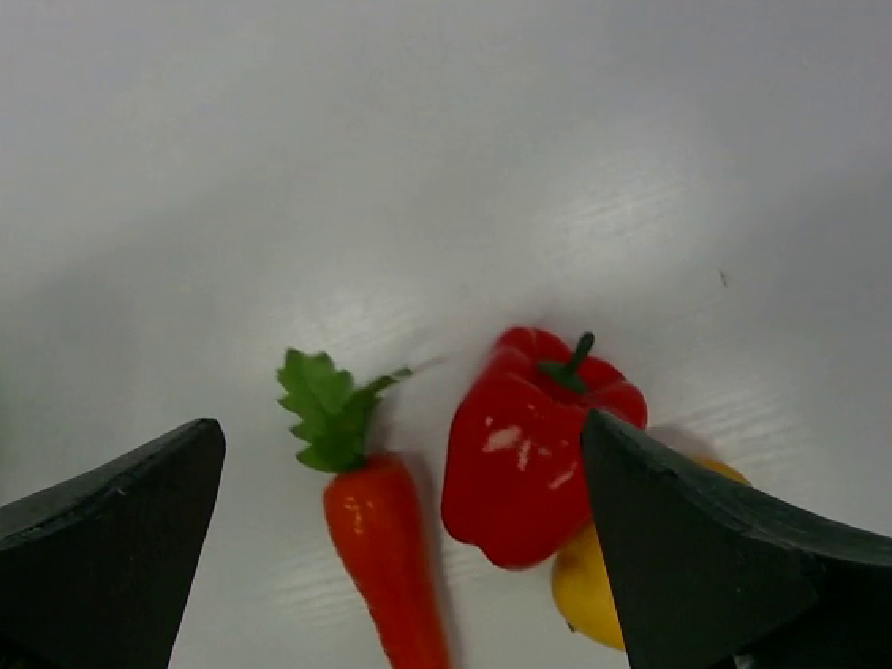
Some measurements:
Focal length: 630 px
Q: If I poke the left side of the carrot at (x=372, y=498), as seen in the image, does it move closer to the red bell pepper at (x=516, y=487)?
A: yes
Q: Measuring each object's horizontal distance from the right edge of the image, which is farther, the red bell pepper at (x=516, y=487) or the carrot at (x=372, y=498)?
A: the carrot
